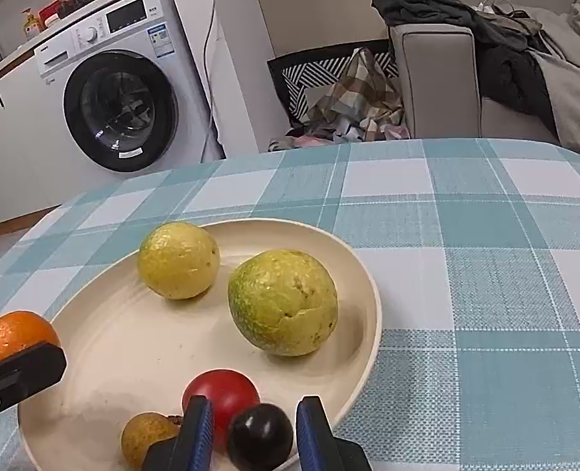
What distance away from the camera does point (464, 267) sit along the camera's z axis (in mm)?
238

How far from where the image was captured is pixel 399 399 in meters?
0.169

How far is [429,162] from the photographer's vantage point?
381 mm

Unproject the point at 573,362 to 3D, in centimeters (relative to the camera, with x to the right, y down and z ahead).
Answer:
(15.0, 5.6, 16.0)

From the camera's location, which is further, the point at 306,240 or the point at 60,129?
the point at 60,129

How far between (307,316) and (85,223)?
388mm

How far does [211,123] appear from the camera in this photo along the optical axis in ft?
4.914

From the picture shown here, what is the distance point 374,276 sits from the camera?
248mm

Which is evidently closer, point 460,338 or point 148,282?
point 460,338

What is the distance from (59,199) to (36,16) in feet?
3.818

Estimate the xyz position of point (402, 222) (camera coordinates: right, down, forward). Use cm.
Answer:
(8.5, -1.2, 29.5)

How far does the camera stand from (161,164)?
1.574m

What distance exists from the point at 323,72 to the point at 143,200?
5.056 feet

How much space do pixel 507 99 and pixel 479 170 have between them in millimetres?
772

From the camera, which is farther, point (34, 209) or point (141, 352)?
point (34, 209)

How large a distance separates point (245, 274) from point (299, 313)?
33 millimetres

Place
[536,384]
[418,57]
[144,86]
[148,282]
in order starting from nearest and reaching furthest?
[536,384]
[148,282]
[418,57]
[144,86]

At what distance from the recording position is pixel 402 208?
31.2 centimetres

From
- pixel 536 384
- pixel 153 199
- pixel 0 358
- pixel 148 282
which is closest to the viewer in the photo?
pixel 0 358

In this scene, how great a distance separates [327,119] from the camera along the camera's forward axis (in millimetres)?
1804

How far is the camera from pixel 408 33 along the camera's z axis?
944 mm

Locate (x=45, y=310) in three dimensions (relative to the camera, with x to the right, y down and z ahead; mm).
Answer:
(-220, 60, 304)

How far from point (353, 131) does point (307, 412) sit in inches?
66.91
